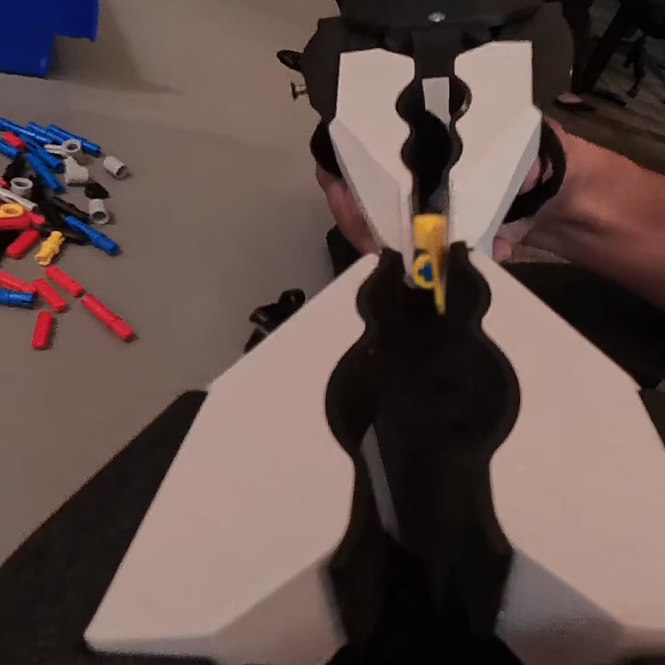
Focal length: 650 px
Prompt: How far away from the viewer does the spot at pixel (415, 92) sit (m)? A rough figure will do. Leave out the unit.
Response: 0.21

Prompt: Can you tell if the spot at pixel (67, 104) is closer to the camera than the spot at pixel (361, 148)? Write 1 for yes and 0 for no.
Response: 0

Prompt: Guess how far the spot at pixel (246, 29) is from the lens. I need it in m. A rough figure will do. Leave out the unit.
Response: 0.50

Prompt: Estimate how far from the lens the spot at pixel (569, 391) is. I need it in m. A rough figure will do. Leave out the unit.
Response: 0.09

